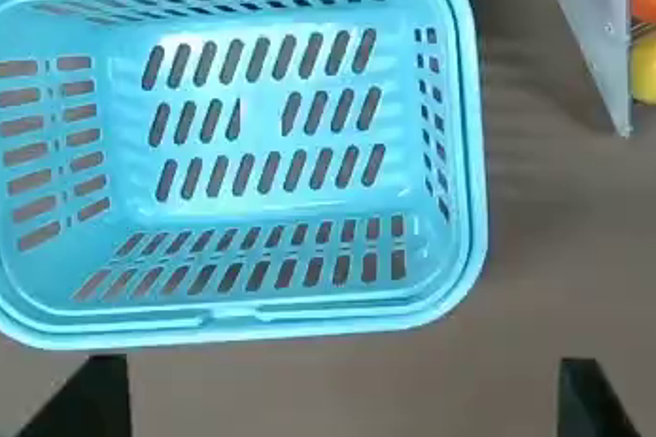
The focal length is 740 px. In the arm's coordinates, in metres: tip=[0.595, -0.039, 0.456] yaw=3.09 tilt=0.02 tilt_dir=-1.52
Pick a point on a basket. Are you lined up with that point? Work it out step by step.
Basket: pixel (203, 320)
Spot straight below the gripper: (387, 134)
Error right in the image ≈ -0.111 m
Error up in the image ≈ -0.097 m
Image right, in the arm's axes = (cos(yaw), sin(yaw)) = (cos(3.09), sin(3.09)) = (-0.999, 0.052)
Image up, in the arm's axes = (-sin(yaw), cos(yaw)) = (-0.052, -0.999)
Move = error right × image right + error up × image up = -0.111 × (-0.999, 0.052) + (-0.097) × (-0.052, -0.999) = (0.116, 0.091) m
Target = tip + move = (0.595, -0.039) + (0.116, 0.091) = (0.711, 0.052) m
Length of the move = √(0.116² + 0.091²) = 0.147 m
Lined up (within 0.02 m)? 0.147 ≥ 0.02, so no
